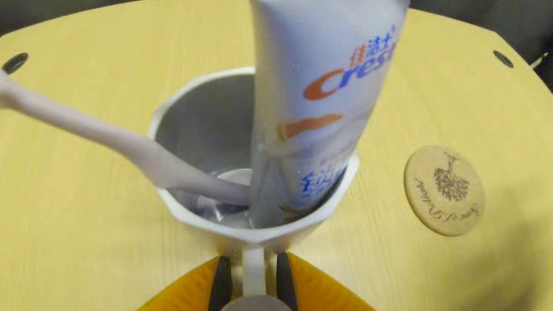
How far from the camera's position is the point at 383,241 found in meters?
0.189

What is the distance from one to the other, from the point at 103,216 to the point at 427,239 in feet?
0.844

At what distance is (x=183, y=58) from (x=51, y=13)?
448 millimetres

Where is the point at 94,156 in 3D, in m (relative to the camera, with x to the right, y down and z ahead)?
(-0.157, 0.002, 0.202)

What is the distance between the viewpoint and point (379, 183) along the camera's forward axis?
0.713 feet

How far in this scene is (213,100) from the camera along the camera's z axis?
0.146 metres

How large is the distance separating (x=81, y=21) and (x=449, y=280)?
2.111ft

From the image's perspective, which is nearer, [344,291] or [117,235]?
[344,291]

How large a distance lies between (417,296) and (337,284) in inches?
4.42

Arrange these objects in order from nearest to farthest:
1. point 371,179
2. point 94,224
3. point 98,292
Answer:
point 98,292 < point 94,224 < point 371,179

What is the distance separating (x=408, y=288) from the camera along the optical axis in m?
0.168

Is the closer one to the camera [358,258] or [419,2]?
[358,258]

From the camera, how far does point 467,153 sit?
0.825 ft

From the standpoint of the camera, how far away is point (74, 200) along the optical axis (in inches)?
6.93

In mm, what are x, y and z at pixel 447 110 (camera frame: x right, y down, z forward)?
(212, -60, 285)

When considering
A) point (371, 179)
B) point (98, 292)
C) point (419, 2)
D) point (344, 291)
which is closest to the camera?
point (344, 291)

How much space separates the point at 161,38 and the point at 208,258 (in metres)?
0.311

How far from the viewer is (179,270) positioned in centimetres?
16.1

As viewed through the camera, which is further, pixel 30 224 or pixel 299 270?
pixel 30 224

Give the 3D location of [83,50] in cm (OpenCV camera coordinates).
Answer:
(-26.7, -16.9, 28.8)

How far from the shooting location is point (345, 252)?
18.2cm

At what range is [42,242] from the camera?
0.490 ft

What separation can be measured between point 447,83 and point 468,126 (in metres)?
0.084
